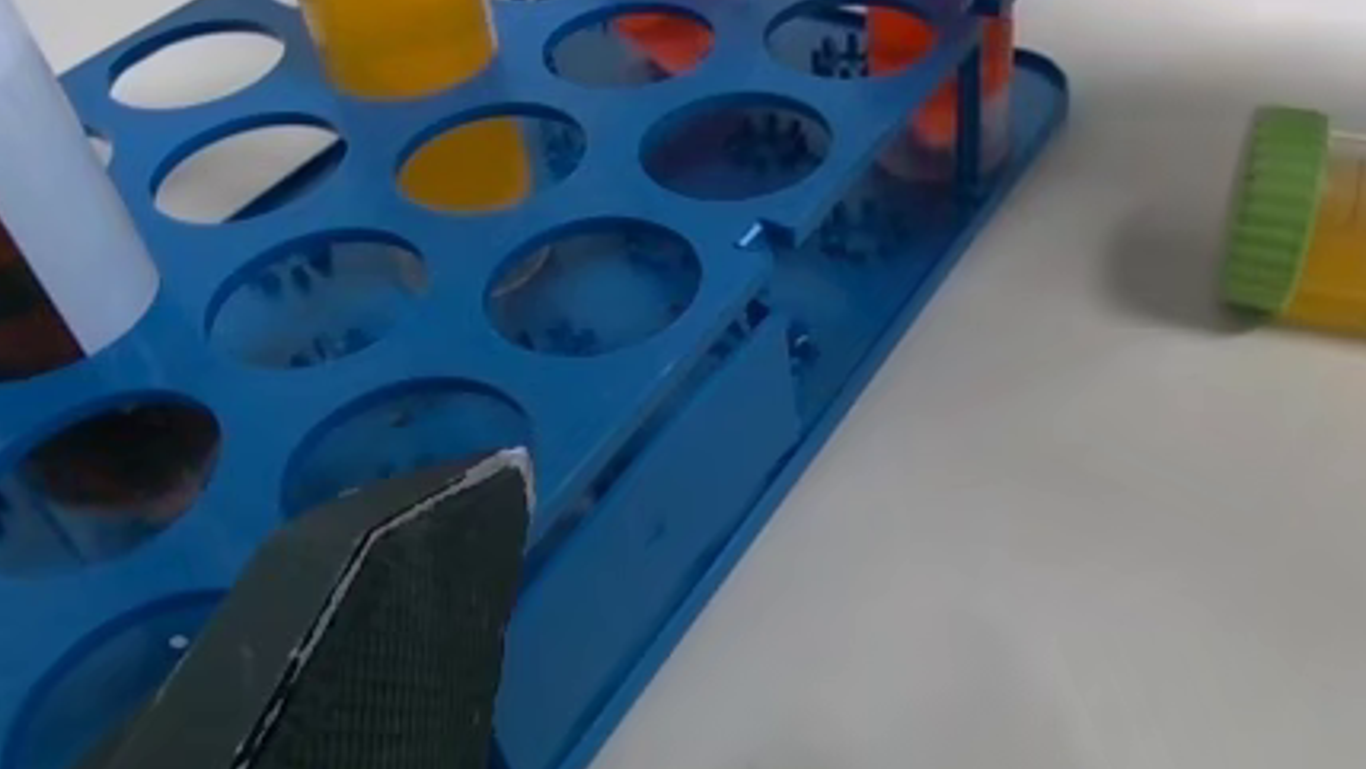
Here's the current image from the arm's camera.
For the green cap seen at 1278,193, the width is 0.5 inches.
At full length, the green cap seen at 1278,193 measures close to 1.3 inches.
